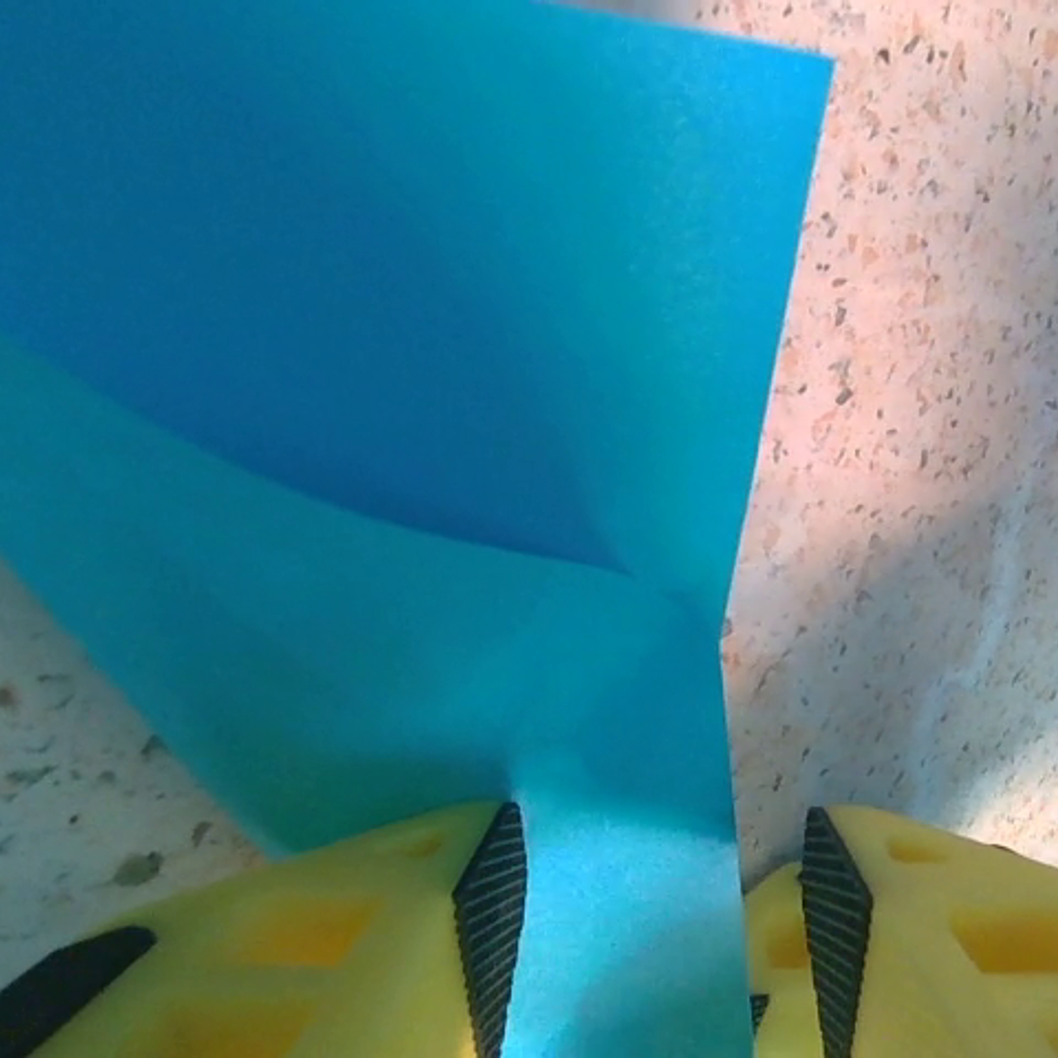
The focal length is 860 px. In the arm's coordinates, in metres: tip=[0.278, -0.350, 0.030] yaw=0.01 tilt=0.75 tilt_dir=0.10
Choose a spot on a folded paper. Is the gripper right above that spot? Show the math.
Folded paper: at (389, 441)
Spot straight below the gripper: (583, 777)
Gap right in the image ≈ -0.018 m
Gap up in the image ≈ 0.045 m
Image right, in the arm's axes = (cos(yaw), sin(yaw)) = (cos(0.01), sin(0.01)) = (1.000, 0.010)
Image up, in the arm's axes = (-sin(yaw), cos(yaw)) = (-0.010, 1.000)
Move = gap right × image right + gap up × image up = -0.018 × (1.000, 0.010) + 0.045 × (-0.010, 1.000) = (-0.018, 0.045) m
Target = tip + move = (0.278, -0.350) + (-0.018, 0.045) = (0.260, -0.305) m
Length of the move = √((-0.018)² + 0.045²) = 0.048 m
Lined up (within 0.02 m)? 0.048 ≥ 0.02, so no
